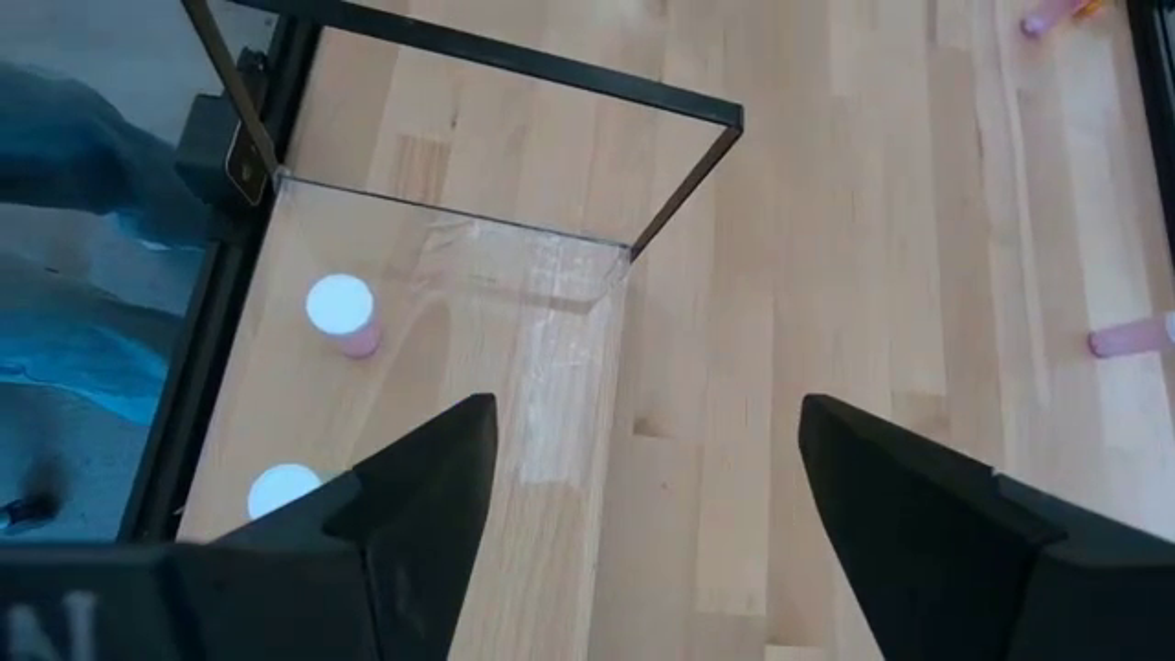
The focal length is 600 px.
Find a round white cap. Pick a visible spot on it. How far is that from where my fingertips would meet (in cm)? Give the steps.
Where the fingertips would meet: at (645, 428), depth ≈ 10.9 cm
Round white cap: at (340, 302), depth ≈ 24.9 cm
Ahead = object depth - fingertip depth = 24.9 - 10.9 = 14.0 cm
Right of the fingertips ≈ -11.3 cm
Down from the fingertips ≈ -2.9 cm
Straight-line distance = sqrt(ahead^2 + right^2 + down^2) = sqrt(14.0^2 + (-11.3)^2 + (-2.9)^2) = 18.2 cm
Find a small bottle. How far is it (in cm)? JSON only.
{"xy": [1144, 336], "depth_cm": 44.0}
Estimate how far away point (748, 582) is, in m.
0.367
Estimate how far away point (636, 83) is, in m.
0.221
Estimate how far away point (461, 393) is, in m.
0.313
